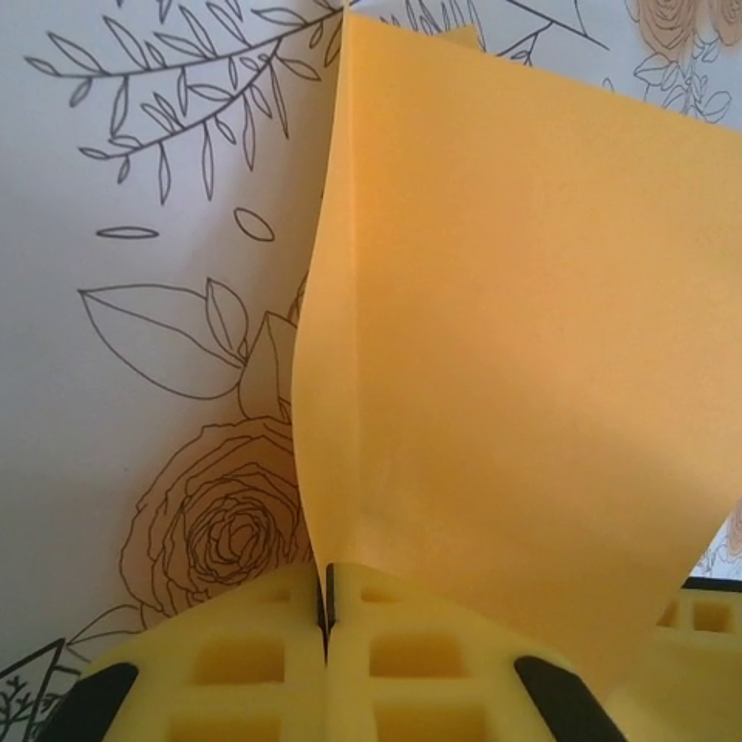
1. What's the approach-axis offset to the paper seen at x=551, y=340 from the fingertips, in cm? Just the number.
2.2
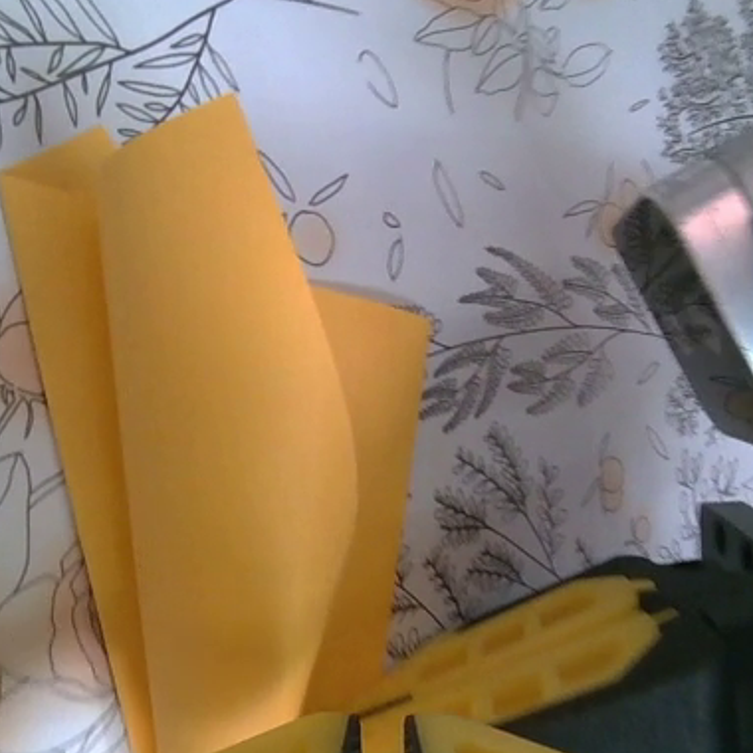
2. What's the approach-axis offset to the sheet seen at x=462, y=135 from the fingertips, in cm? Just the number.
9.6
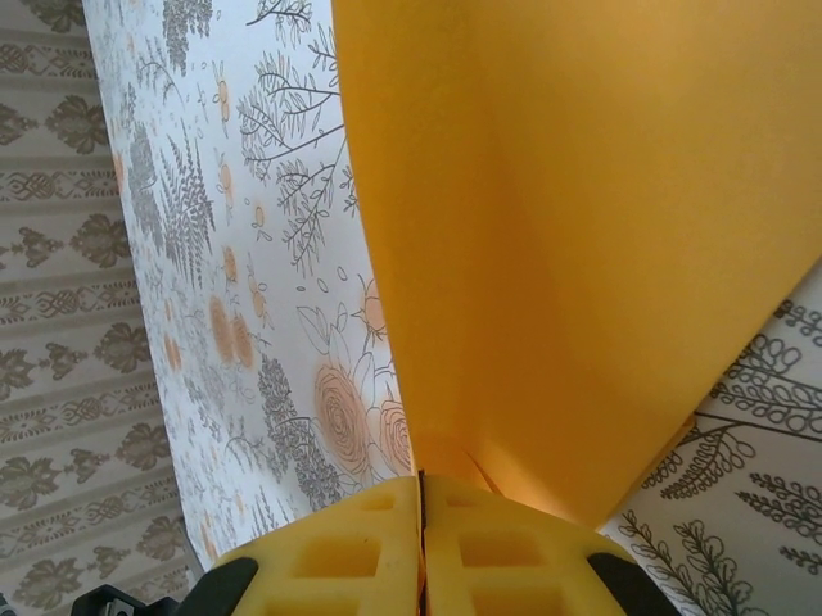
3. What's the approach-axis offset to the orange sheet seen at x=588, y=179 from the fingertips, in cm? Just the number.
0.8
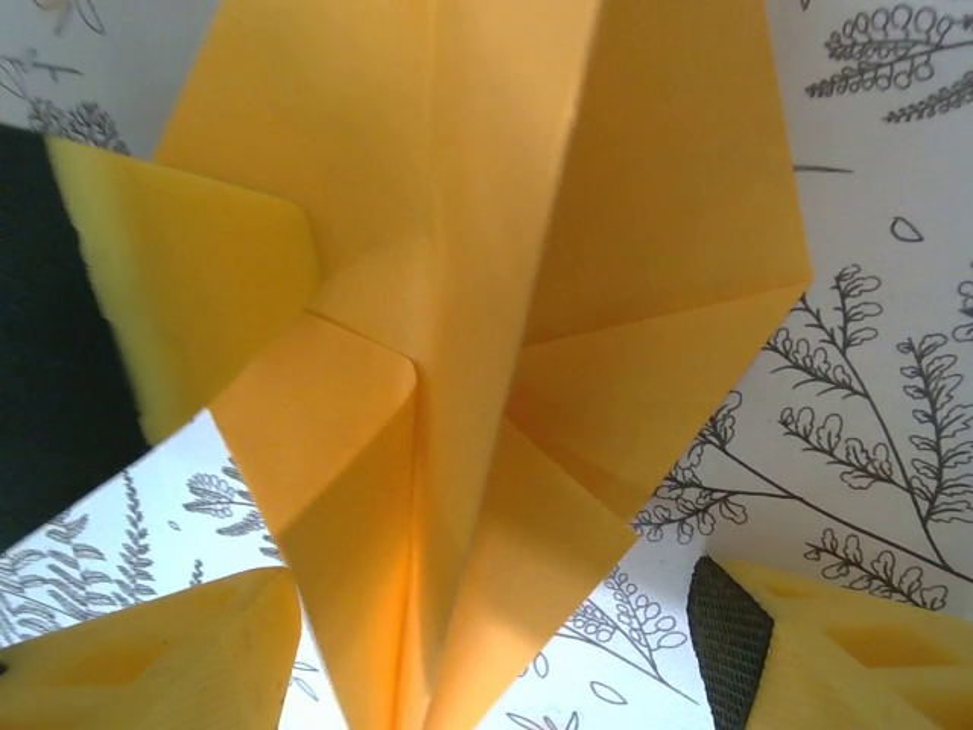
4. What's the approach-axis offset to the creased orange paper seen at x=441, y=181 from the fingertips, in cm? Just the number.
2.8
